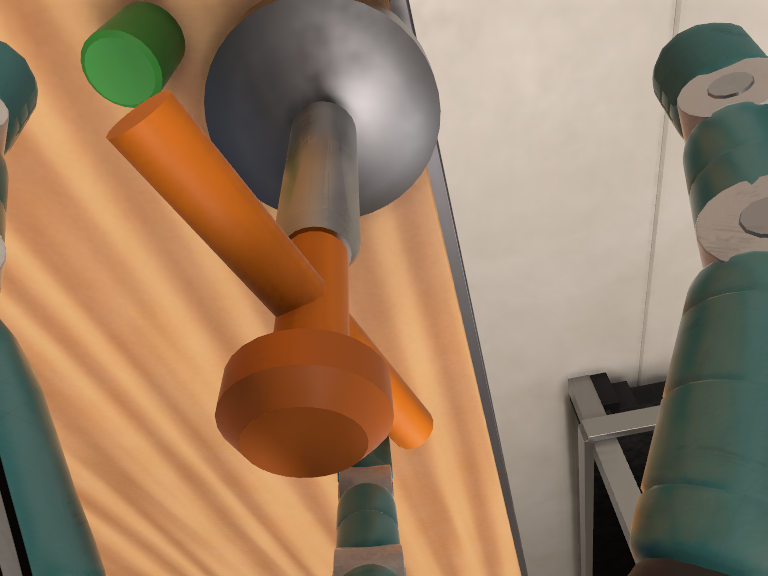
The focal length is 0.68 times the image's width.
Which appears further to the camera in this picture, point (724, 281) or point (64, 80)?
point (64, 80)

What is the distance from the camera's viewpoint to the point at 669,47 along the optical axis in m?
0.106

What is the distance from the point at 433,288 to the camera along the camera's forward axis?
325 mm

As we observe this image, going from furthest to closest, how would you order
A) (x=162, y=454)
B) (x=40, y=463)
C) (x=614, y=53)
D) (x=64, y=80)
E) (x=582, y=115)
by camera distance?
1. (x=582, y=115)
2. (x=614, y=53)
3. (x=162, y=454)
4. (x=64, y=80)
5. (x=40, y=463)

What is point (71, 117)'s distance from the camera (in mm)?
242

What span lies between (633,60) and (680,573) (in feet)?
4.010

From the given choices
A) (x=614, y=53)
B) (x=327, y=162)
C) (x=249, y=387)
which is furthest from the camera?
(x=614, y=53)

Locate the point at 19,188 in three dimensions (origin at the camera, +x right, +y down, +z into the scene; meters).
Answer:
(-0.182, -0.050, 0.264)

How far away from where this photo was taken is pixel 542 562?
9.145 feet

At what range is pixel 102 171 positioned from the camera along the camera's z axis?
0.855 ft

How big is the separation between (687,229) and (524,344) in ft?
1.785

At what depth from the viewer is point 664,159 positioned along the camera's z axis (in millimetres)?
1217

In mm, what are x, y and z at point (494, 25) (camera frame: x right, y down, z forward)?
(210, -500, 1006)

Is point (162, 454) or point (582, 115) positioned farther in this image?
point (582, 115)

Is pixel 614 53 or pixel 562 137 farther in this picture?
pixel 562 137

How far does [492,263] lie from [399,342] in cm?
108.4

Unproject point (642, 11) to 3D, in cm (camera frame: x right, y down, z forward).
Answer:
(49.1, -52.6, 100.4)

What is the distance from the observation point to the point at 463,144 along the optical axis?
116.6 centimetres

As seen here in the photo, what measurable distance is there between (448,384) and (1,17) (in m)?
0.323

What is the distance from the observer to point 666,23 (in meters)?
1.021

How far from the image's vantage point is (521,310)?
1523 mm

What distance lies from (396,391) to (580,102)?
1.122 metres

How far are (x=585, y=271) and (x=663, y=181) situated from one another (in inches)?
11.75
